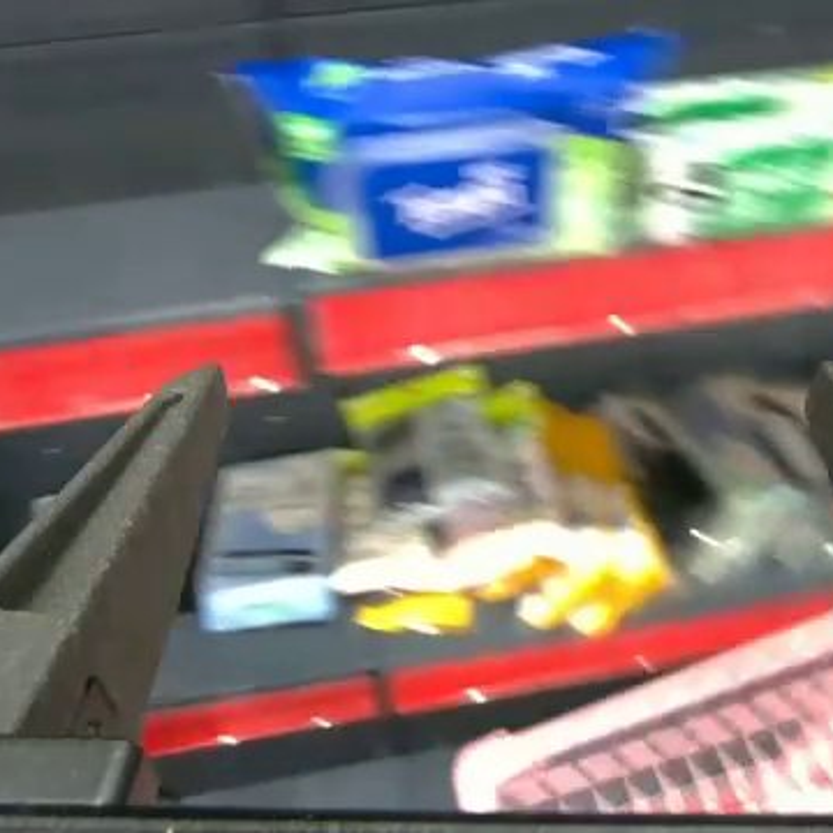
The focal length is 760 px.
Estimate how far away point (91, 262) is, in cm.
43.4
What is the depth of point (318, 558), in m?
0.716
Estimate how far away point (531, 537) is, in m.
0.697
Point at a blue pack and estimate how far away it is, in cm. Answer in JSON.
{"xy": [445, 158], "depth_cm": 35.2}
